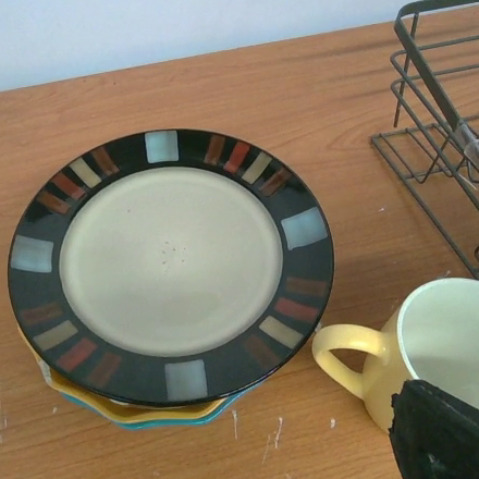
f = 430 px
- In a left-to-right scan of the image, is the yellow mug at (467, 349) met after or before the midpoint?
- after
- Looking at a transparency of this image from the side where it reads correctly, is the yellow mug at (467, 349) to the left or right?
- right
